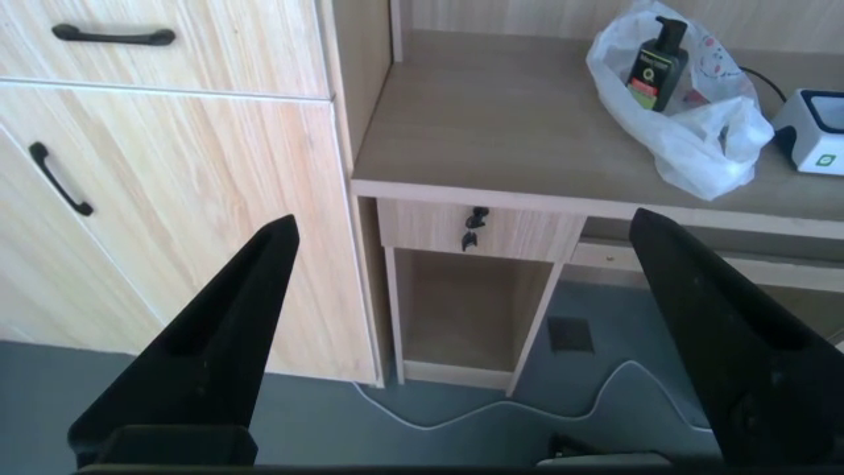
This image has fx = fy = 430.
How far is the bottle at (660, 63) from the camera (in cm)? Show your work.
Physical size ≈ 6.4 cm
Edge pixels: (639, 53), (680, 72)
Size in the image = √((680 − 639)² + (72 − 53)²) = 45 px
Depth = focal length × physical size ÷ size in the image = 430 × 6.4 ÷ 45 = 61.2 cm
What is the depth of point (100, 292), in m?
0.853
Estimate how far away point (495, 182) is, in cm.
56.7
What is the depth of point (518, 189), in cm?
56.0
